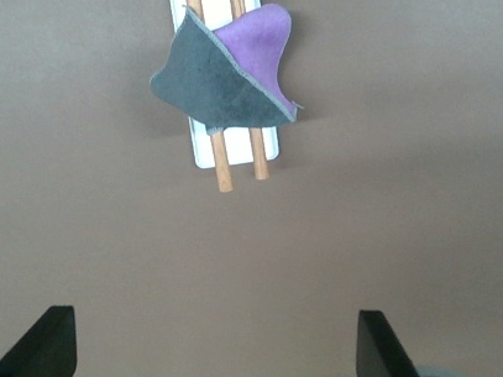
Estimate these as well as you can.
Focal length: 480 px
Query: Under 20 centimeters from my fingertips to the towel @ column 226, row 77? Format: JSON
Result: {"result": false}
